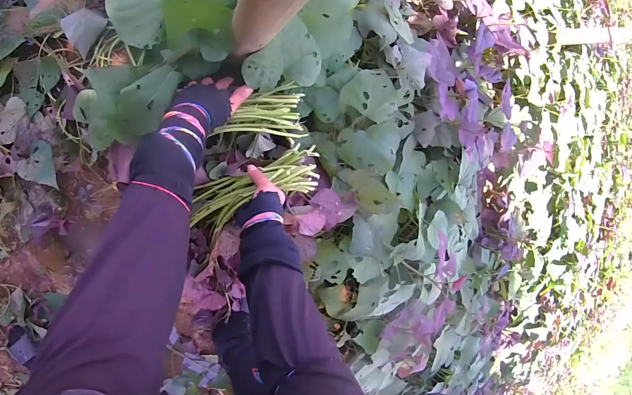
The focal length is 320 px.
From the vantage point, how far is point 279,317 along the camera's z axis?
1.116 ft

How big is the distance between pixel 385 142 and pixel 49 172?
2.260ft

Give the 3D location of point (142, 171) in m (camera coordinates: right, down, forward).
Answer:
(-0.180, -0.030, 0.298)

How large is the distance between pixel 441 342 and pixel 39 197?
111.4 centimetres

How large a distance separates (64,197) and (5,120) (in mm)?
244

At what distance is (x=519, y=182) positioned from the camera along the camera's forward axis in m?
0.956

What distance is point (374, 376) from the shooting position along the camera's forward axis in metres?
0.616

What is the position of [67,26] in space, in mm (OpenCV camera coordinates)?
(-476, -358, 422)

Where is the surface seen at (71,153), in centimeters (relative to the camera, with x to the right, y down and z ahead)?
(-52.9, -10.6, 54.4)

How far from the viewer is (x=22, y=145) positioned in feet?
1.476

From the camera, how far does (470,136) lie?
26.03 inches

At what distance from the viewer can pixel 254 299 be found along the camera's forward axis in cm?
37.0

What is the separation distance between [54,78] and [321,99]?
569 millimetres

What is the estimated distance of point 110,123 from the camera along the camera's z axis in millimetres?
410

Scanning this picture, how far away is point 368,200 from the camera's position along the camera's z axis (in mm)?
591

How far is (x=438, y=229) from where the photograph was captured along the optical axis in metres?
0.688
